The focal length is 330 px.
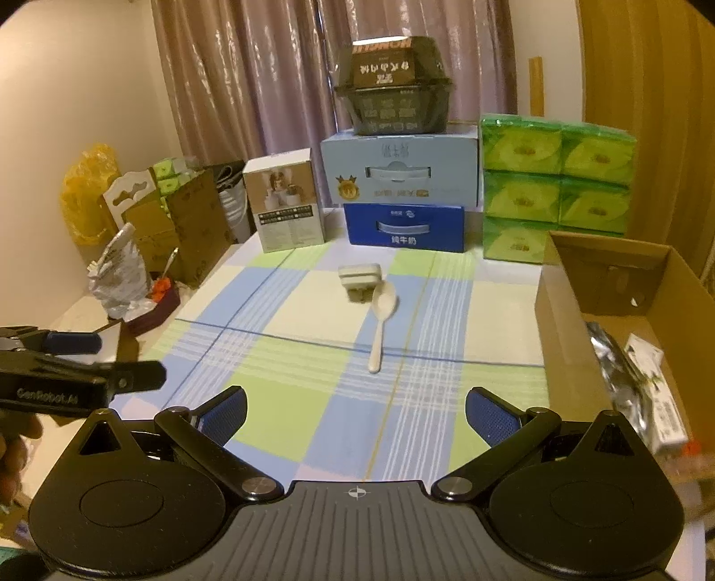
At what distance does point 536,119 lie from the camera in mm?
393

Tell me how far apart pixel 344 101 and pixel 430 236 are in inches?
11.12

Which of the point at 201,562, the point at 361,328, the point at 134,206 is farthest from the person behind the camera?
the point at 134,206

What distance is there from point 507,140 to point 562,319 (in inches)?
11.42

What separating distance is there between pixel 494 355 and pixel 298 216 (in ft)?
1.432

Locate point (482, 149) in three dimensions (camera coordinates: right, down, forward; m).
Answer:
(0.194, -0.242, 0.442)

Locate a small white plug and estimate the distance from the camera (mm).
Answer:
[360, 279], 478 mm

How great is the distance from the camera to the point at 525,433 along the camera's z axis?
2.79 inches

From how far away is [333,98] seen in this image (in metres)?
1.269

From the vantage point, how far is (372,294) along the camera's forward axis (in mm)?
513

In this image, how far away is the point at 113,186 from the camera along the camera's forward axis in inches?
43.49

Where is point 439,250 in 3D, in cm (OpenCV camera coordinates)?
(15.2, -10.5, 58.5)

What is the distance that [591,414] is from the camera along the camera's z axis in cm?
19.1

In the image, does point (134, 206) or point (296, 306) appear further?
point (134, 206)

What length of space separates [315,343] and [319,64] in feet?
4.390

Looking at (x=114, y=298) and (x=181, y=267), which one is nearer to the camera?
(x=114, y=298)

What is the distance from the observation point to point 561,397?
0.272 metres

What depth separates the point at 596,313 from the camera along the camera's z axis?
397 mm
